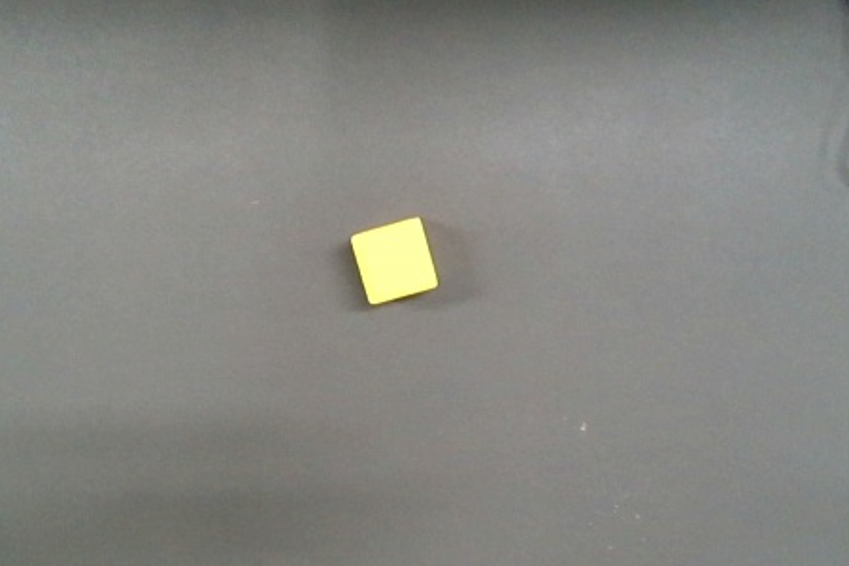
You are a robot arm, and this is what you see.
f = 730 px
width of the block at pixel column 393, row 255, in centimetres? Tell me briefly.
Width-wise, the block at pixel column 393, row 255 comes in at 5.1 cm.
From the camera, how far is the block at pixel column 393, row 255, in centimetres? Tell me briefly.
In camera coordinates, the block at pixel column 393, row 255 has a depth of 51.1 cm.
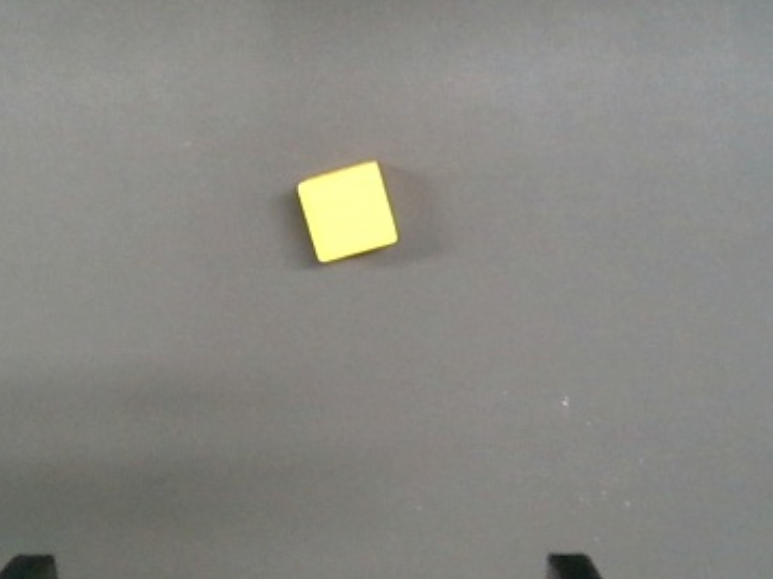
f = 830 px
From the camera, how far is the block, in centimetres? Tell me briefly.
In camera coordinates, the block has a depth of 50.4 cm.
